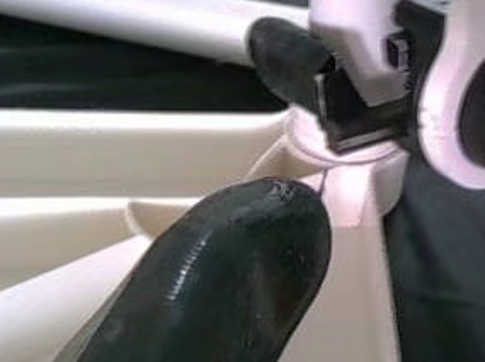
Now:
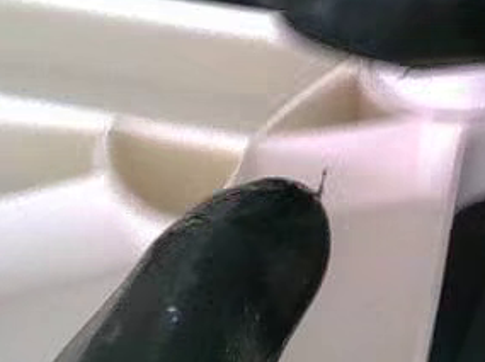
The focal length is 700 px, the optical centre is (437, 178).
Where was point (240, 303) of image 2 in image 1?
on the gripper
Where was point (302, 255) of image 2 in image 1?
on the gripper
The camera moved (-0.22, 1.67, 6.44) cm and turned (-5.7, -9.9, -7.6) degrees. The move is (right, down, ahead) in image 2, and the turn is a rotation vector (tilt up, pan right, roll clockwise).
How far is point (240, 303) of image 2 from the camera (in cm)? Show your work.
In image 1: it moves with the camera, so can't triangulate
Depth ≈ 7.2 cm
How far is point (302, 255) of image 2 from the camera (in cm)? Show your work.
In image 1: it moves with the camera, so can't triangulate
Depth ≈ 9.2 cm
